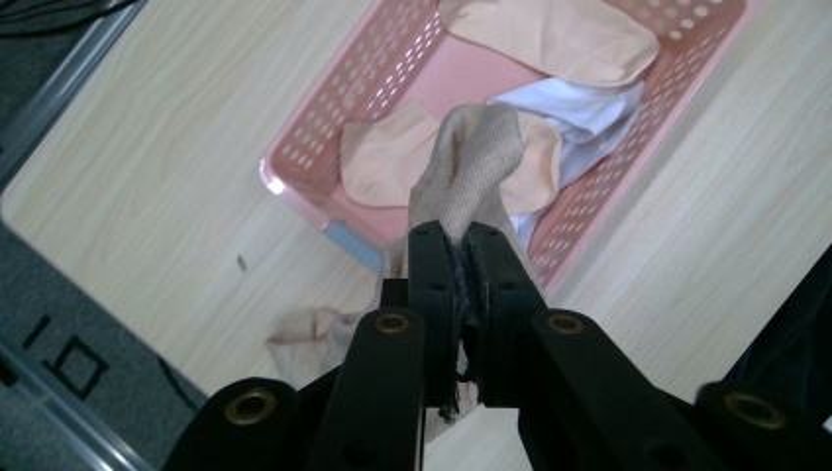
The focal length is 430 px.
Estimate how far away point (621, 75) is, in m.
0.34
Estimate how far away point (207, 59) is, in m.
0.38
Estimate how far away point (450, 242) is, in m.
0.11
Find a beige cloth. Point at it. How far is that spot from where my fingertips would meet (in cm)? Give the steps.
Where the fingertips would meet: at (452, 264), depth ≈ 11.4 cm
Beige cloth: at (573, 38), depth ≈ 35.4 cm
Forward = object depth - fingertip depth = 35.4 - 11.4 = 24.0 cm
Right of the fingertips ≈ 12.2 cm
Down from the fingertips ≈ -17.3 cm
Distance = √(forward² + right² + down²) = √(24.0² + 12.2² + (-17.3)²) = 32.0 cm
